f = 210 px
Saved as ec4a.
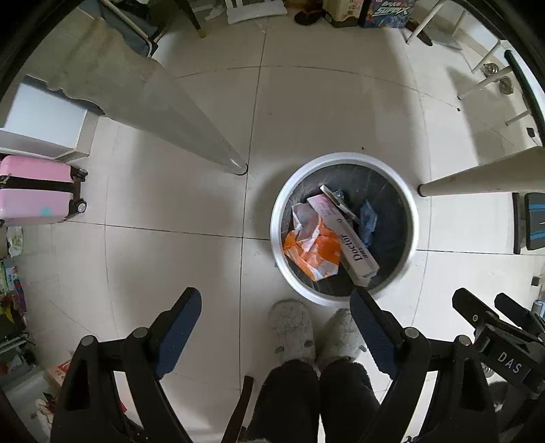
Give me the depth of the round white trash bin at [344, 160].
approx. 300 millimeters

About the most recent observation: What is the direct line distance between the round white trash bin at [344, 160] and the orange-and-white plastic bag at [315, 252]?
approx. 150 millimeters

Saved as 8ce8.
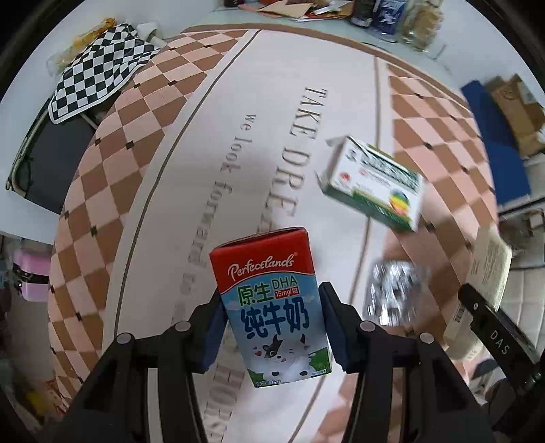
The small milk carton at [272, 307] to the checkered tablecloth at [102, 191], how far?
approx. 250 millimeters

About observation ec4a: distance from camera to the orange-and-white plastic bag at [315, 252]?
approx. 302 millimeters

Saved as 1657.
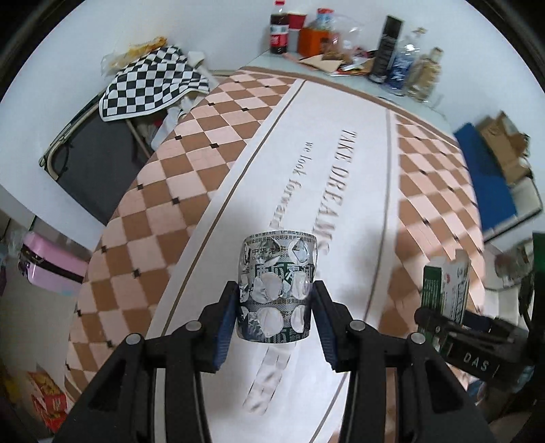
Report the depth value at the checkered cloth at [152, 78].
approx. 575 millimeters

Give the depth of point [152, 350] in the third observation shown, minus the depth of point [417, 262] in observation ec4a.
-468 millimeters

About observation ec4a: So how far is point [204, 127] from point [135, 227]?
approx. 530 millimeters

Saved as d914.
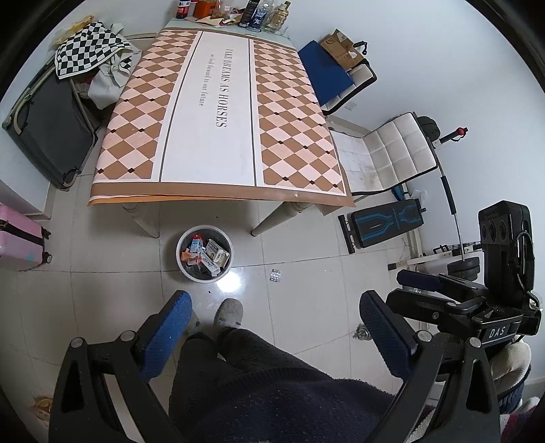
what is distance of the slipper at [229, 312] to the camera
approx. 988 millimeters

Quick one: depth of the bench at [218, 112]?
approx. 489 millimeters

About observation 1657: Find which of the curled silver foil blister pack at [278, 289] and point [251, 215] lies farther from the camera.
point [251, 215]

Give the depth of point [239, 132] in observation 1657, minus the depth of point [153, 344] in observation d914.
272 millimeters

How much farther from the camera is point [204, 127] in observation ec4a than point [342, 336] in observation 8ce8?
187 millimeters

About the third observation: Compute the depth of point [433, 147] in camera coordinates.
approx. 364 millimeters

